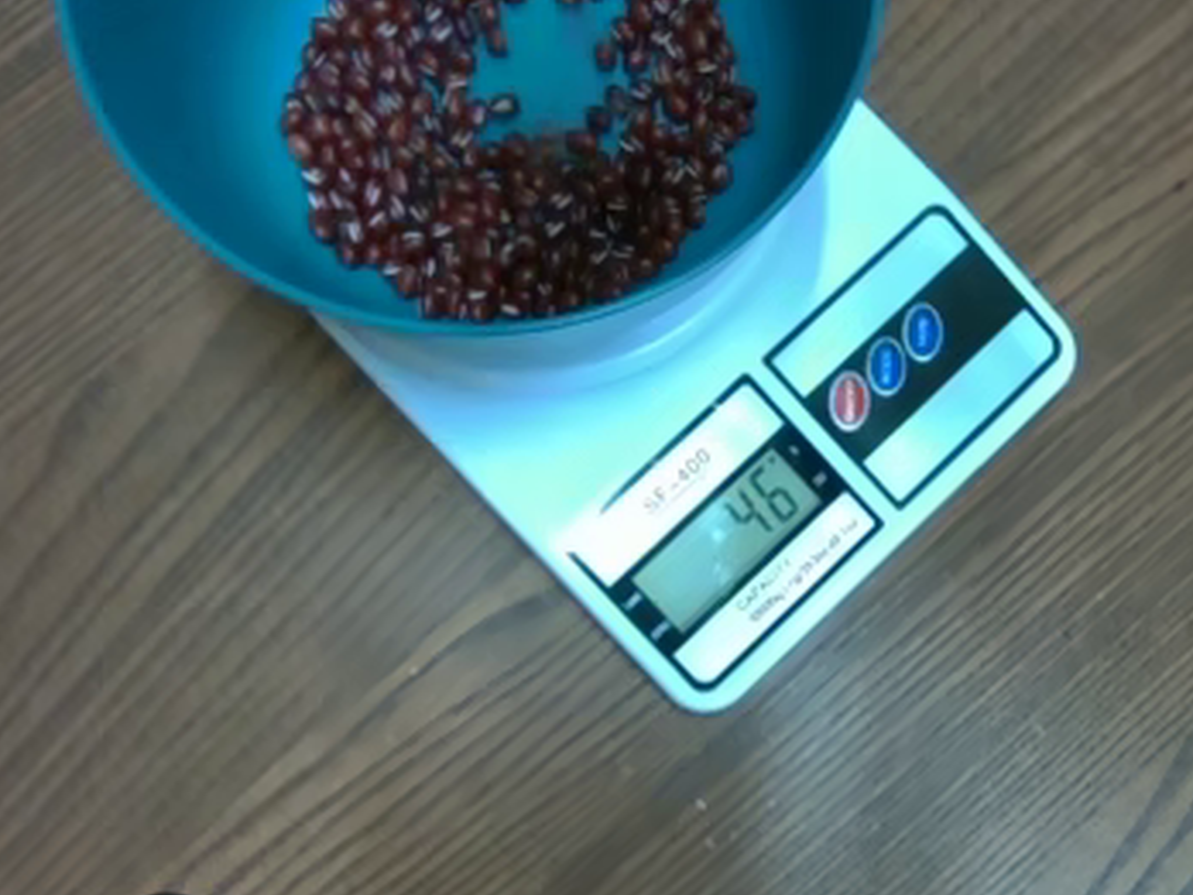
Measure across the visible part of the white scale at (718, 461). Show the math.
Real size ≈ 15.2 cm
Opposite edges: (513, 526), (914, 151)
Size in the image = sqrt((914 - 513)^2 + (526 - 151)^2) = 549 px
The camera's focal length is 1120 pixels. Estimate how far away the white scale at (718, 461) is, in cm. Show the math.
Distance = focal length * real size / size in the image = 1120 * 15.2 / 549 = 31.0 cm
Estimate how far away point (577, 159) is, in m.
0.28
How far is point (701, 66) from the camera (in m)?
0.29
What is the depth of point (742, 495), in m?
0.30
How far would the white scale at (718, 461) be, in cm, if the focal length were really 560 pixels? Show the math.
Distance = focal length * real size / size in the image = 560 * 15.2 / 549 = 15.5 cm
